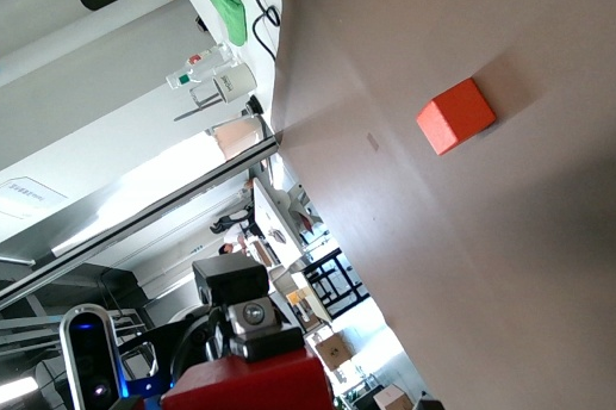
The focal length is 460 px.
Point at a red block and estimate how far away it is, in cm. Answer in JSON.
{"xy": [458, 112], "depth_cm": 44.4}
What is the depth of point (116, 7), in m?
2.53
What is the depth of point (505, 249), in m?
0.57
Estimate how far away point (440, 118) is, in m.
0.45
